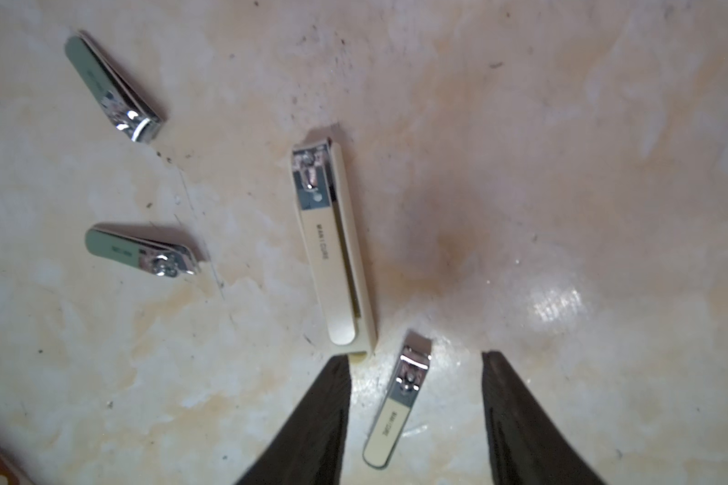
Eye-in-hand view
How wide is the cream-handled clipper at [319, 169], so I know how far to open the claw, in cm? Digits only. 2.1
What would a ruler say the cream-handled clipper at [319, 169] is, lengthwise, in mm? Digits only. 83
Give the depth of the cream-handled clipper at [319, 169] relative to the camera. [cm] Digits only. 12.0
